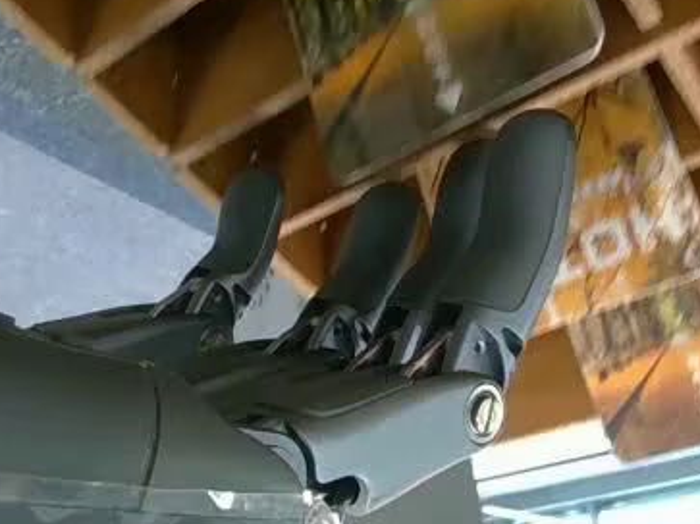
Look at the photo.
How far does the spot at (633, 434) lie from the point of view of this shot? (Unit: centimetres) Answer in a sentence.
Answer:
The distance from the camera to the spot at (633, 434) is 17.0 cm.
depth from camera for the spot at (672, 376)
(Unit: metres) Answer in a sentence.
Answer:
Along the camera's viewing axis, the spot at (672, 376) is 0.164 m out.
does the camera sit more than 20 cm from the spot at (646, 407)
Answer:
nope
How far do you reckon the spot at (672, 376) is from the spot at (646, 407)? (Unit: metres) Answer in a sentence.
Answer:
Between the spot at (672, 376) and the spot at (646, 407), the distance is 0.009 m.
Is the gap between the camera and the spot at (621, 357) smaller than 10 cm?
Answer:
nope
